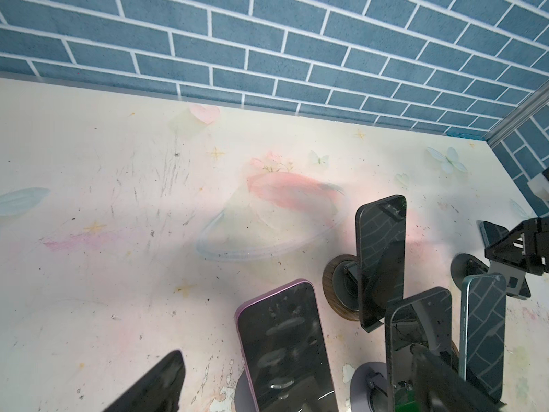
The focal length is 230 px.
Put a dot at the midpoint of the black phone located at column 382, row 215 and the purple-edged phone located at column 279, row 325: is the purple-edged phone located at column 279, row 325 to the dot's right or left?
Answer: left
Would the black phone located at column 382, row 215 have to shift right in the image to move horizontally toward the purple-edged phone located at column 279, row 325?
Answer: no
